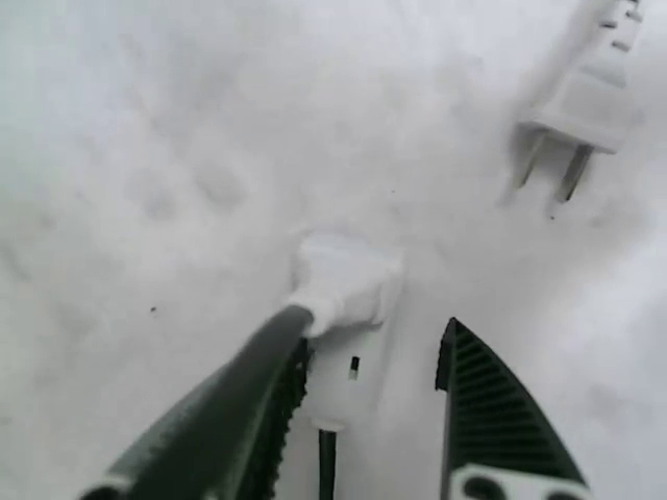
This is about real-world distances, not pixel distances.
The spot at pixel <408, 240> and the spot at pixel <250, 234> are 4.6 centimetres apart.
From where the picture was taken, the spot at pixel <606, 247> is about 13.5 centimetres away.
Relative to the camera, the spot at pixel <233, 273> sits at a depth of 14.2 centimetres.
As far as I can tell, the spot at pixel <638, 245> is 13.4 centimetres from the camera.
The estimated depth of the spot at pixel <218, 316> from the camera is 14.6 centimetres.
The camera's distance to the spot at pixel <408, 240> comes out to 13.7 centimetres.
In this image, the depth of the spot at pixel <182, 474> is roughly 7.9 centimetres.
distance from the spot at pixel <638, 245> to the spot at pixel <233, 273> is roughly 11.6 centimetres
